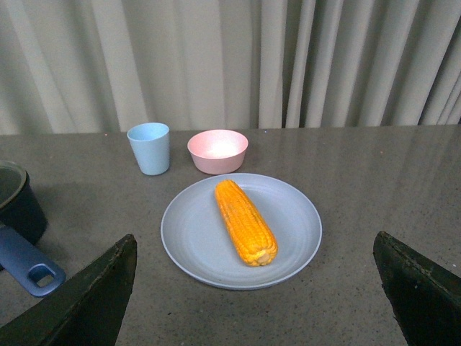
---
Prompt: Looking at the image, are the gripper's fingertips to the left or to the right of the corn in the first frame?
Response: Left

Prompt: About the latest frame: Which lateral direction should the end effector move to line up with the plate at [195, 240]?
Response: Left

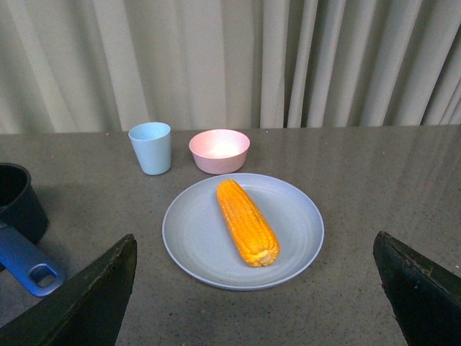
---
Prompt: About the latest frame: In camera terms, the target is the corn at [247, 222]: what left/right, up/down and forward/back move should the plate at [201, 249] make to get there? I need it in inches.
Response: 2.4 inches right, 1.5 inches up, 0.7 inches back

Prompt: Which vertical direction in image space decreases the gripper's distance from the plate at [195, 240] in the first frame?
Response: Down

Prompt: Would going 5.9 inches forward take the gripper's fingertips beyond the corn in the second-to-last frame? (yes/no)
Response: No

